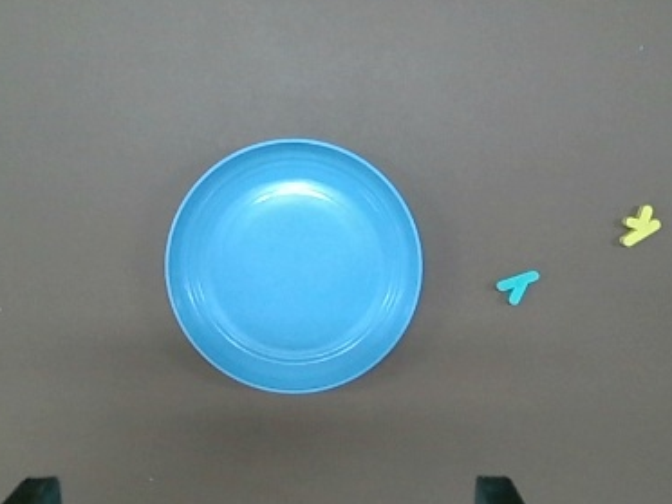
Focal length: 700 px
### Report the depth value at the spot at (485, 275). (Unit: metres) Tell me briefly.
Close to 0.572 m.

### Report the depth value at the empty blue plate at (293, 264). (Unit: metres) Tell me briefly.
Close to 0.558 m.

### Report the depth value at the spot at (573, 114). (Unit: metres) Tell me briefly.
Close to 0.563 m.

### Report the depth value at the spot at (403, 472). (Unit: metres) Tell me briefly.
Close to 0.585 m.

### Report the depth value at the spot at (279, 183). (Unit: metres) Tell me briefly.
Close to 0.549 m.

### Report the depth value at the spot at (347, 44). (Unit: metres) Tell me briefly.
Close to 0.548 m.

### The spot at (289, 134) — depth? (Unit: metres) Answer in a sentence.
I'd say 0.554 m.

